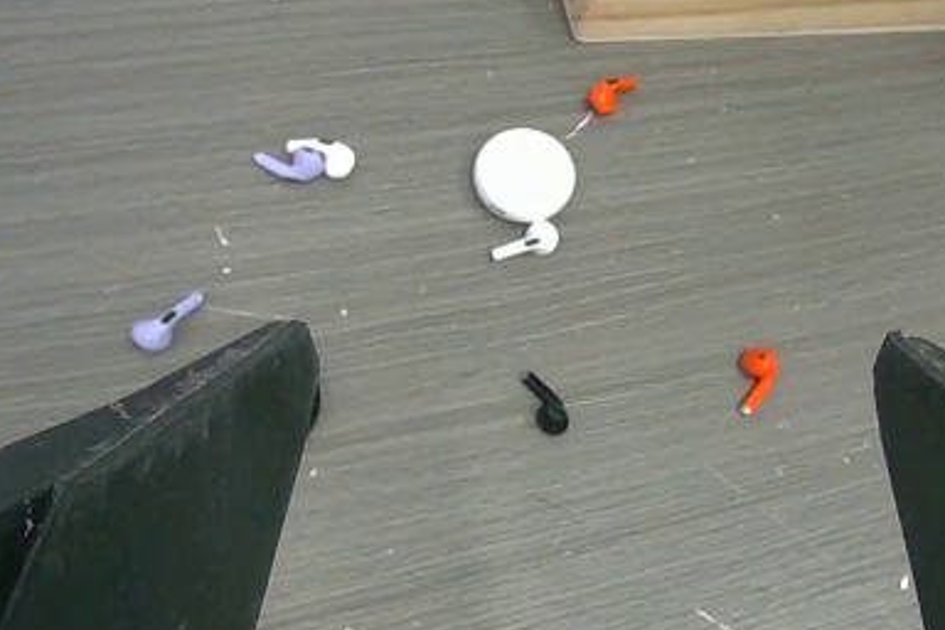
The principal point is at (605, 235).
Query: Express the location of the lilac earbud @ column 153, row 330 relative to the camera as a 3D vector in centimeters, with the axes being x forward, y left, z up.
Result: (40.2, 18.9, -4.0)
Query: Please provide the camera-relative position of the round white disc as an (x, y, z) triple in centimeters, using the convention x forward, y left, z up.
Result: (46.8, 3.8, 2.9)
